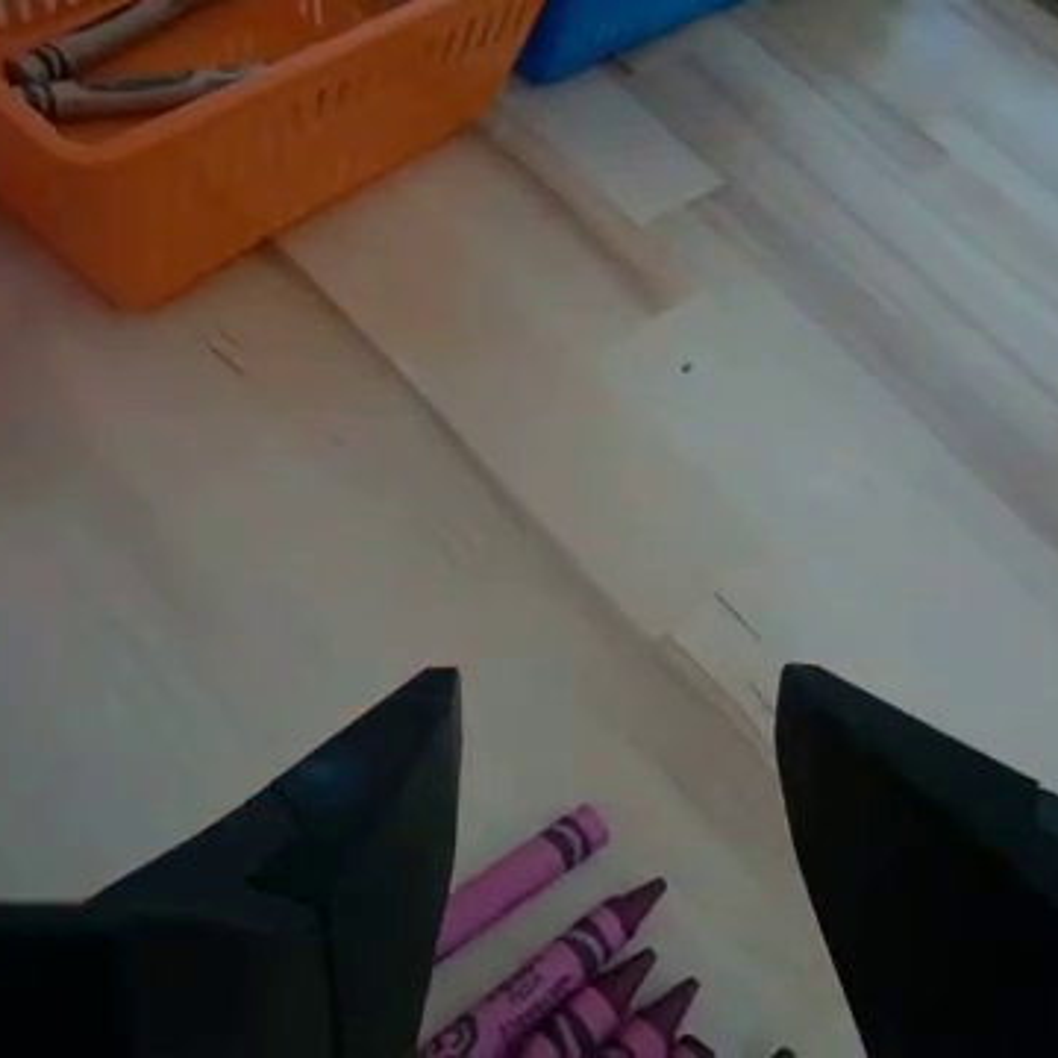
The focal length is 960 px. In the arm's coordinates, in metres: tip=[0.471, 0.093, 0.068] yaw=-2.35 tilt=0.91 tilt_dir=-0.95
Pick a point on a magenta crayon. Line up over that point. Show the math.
Magenta crayon: pixel (509, 1012)
Going straight down, the gripper lands at: (504, 846)
Error right in the image ≈ 0.001 m
Error up in the image ≈ -0.028 m
Image right, in the arm's axes = (cos(yaw), sin(yaw)) = (cos(-2.35), sin(-2.35)) = (-0.703, -0.711)
Image up, in the arm's axes = (-sin(yaw), cos(yaw)) = (0.711, -0.703)
Move = error right × image right + error up × image up = 0.001 × (-0.703, -0.711) + (-0.028) × (0.711, -0.703) = (-0.021, 0.019) m
Target = tip + move = (0.471, 0.093) + (-0.021, 0.019) = (0.450, 0.112) m
Distance to move = √((-0.021)² + 0.019²) = 0.028 m
Lined up to begin with (within 0.02 m)? 0.028 ≥ 0.02, so no
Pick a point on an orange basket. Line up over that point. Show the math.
Orange basket: pixel (163, 192)
Going straight down, the gripper lands at: (504, 846)
Error right in the image ≈ -0.076 m
Error up in the image ≈ 0.109 m
Image right, in the arm's axes = (cos(yaw), sin(yaw)) = (cos(-2.35), sin(-2.35)) = (-0.703, -0.711)
Image up, in the arm's axes = (-sin(yaw), cos(yaw)) = (0.711, -0.703)
Move = error right × image right + error up × image up = -0.076 × (-0.703, -0.711) + 0.109 × (0.711, -0.703) = (0.131, -0.023) m
Target = tip + move = (0.471, 0.093) + (0.131, -0.023) = (0.602, 0.070) m
Distance to move = √(0.131² + (-0.023)²) = 0.133 m
Lined up to begin with (within 0.02 m)? 0.133 ≥ 0.02, so no
